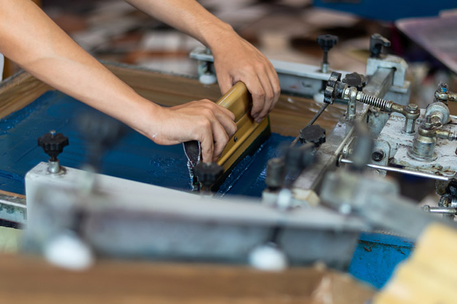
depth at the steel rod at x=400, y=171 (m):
1.17
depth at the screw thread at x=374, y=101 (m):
1.26
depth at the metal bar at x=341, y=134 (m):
1.24
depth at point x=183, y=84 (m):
1.64
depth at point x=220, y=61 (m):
1.43
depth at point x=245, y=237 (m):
0.91
